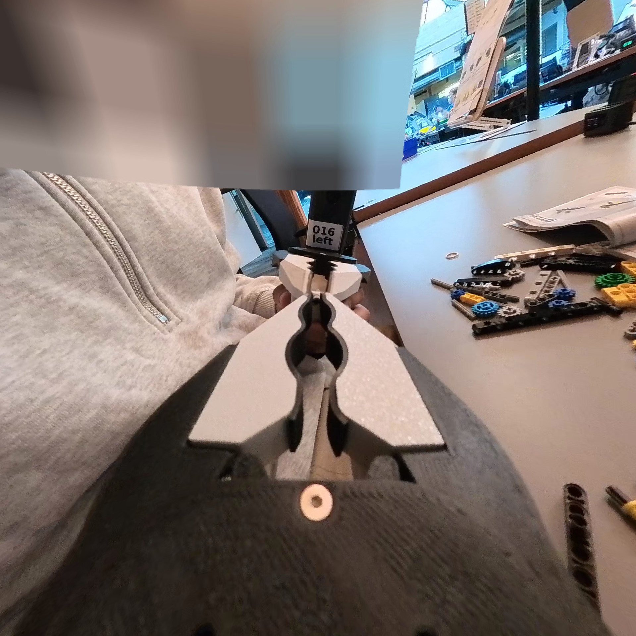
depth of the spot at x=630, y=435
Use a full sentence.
The camera is separated from the spot at x=630, y=435 by 133 millimeters.

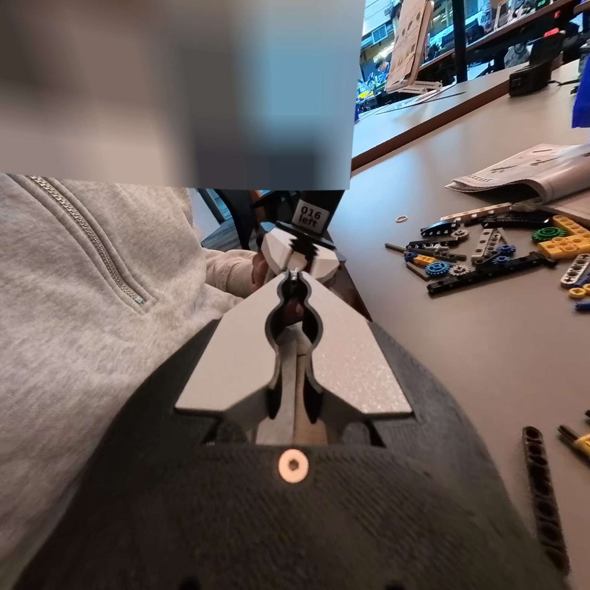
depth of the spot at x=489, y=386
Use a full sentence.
The camera is separated from the spot at x=489, y=386 by 156 millimeters.

